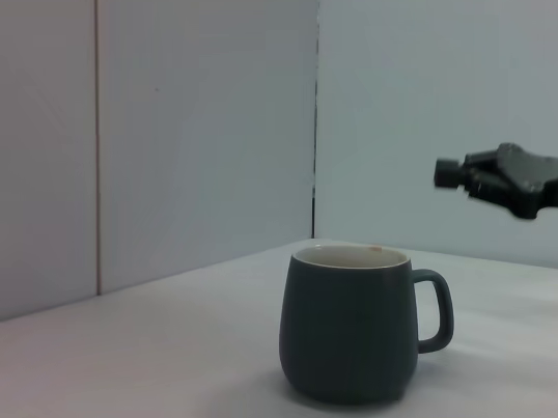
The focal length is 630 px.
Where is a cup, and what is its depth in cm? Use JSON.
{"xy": [351, 344], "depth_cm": 39.1}
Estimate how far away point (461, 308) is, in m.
0.601
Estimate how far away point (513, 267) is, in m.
0.783
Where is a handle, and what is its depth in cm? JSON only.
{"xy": [437, 342], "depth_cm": 46.5}
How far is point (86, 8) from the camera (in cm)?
58.7
